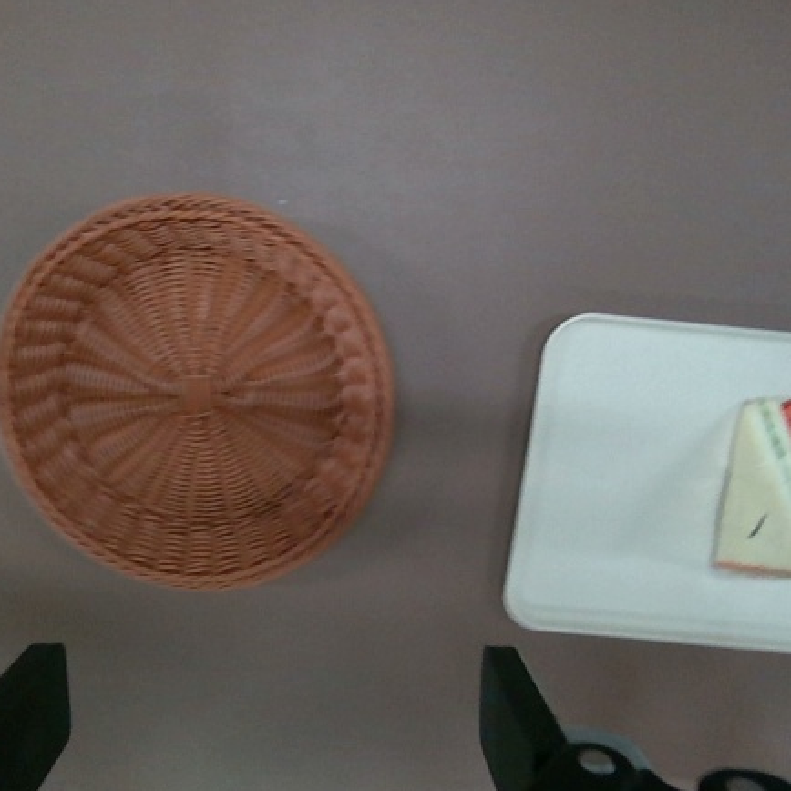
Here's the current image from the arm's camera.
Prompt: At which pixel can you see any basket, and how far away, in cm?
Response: (195, 389), 55.1 cm

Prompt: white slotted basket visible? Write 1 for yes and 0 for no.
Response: 0

